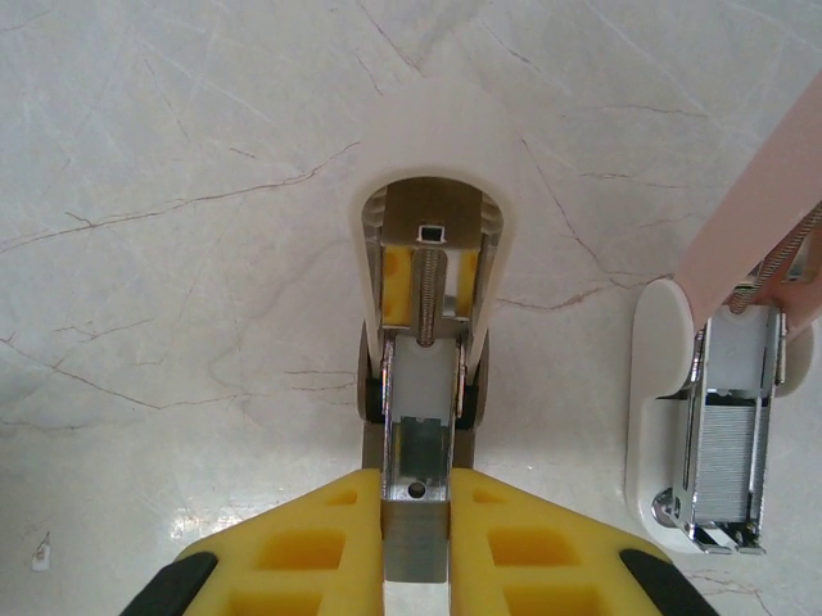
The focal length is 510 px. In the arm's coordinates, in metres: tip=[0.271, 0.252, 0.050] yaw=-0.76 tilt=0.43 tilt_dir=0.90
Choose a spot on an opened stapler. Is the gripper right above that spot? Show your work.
Opened stapler: at (432, 212)
Where the gripper would land: (413, 499)
Offset right in the image ≈ 0.004 m
Offset up in the image ≈ 0.048 m
Image right, in the arm's axes = (cos(yaw), sin(yaw)) = (cos(-0.76), sin(-0.76)) = (0.725, -0.689)
Image up, in the arm's axes = (-sin(yaw), cos(yaw)) = (0.689, 0.725)
Move = offset right · image right + offset up · image up = 0.004 · (0.725, -0.689) + 0.048 · (0.689, 0.725) = (0.036, 0.032) m
Goal = tip + move = (0.271, 0.252) + (0.036, 0.032) = (0.307, 0.284) m
Length of the move = √(0.036² + 0.032²) = 0.048 m
Lined up (within 0.02 m)? 0.048 ≥ 0.02, so no
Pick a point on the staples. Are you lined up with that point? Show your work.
Staples: at (418, 555)
Where the gripper would land: (413, 499)
Offset right in the image ≈ 0.000 m
Offset up in the image ≈ -0.009 m
Image right, in the arm's axes = (cos(yaw), sin(yaw)) = (cos(-0.76), sin(-0.76)) = (0.725, -0.689)
Image up, in the arm's axes = (-sin(yaw), cos(yaw)) = (0.689, 0.725)
Move = offset right · image right + offset up · image up = 0.000 · (0.725, -0.689) + (-0.009) · (0.689, 0.725) = (-0.006, -0.007) m
Goal = tip + move = (0.271, 0.252) + (-0.006, -0.007) = (0.265, 0.245) m
Length of the move = √((-0.006)² + (-0.007)²) = 0.009 m
Lined up (within 0.02 m)? 0.009 < 0.02, so yes
